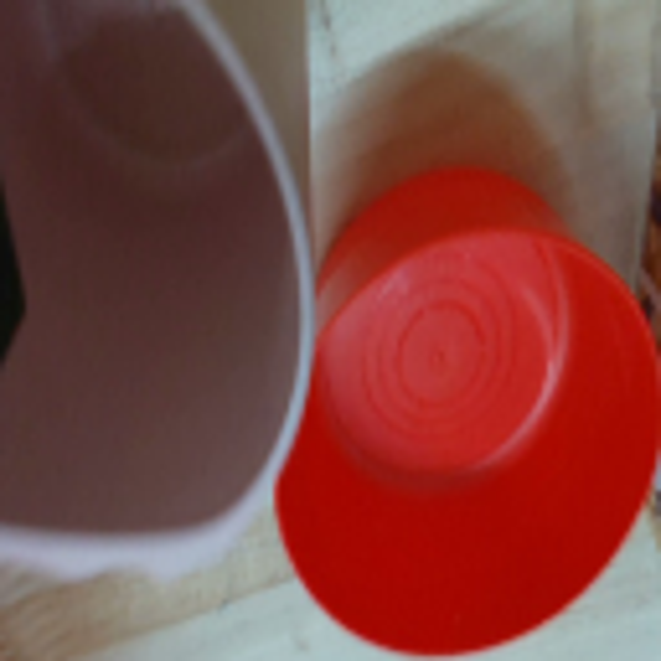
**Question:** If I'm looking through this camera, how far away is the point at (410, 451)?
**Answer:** I'd estimate 0.237m.

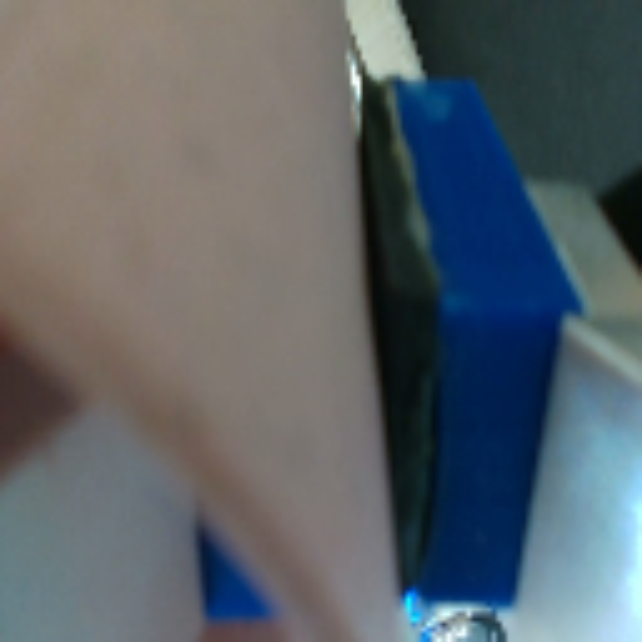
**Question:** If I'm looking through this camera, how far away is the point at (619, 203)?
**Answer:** I'd estimate 0.453m.

